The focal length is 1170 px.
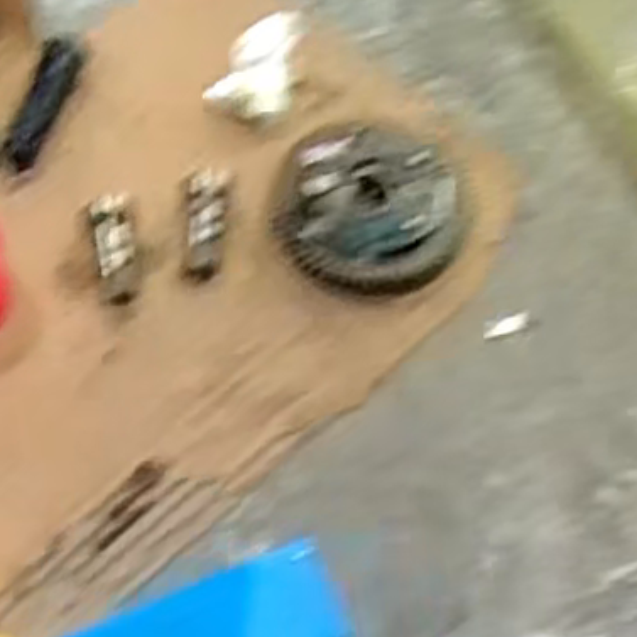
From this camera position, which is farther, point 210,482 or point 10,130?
point 10,130

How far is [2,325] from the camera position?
566 mm

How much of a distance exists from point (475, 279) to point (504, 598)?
158 mm

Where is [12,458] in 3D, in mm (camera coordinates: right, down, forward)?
(-145, 67, 546)

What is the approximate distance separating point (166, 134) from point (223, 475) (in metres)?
0.191

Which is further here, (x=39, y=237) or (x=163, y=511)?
(x=39, y=237)

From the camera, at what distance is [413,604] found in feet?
1.706

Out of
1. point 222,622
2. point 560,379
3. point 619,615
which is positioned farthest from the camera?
point 560,379

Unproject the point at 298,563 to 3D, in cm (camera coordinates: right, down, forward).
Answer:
(-0.7, 8.8, 42.0)

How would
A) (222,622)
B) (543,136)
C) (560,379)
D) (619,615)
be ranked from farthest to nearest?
(543,136) > (560,379) > (619,615) > (222,622)

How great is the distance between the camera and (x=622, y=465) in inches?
22.14

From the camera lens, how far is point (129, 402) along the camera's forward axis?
1.833ft

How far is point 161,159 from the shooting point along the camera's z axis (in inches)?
24.08

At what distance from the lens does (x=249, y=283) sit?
0.583 meters

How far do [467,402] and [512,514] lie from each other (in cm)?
5.7

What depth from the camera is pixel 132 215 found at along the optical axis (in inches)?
23.23

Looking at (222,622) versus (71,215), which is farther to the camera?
(71,215)

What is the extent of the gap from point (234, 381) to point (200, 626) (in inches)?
6.92

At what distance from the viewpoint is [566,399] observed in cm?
57.7

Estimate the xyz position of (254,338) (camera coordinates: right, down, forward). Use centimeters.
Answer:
(-3.2, 1.0, 57.3)

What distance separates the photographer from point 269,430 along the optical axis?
55.4 cm

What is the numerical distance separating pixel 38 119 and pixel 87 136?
29 mm

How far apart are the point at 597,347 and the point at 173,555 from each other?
0.761ft
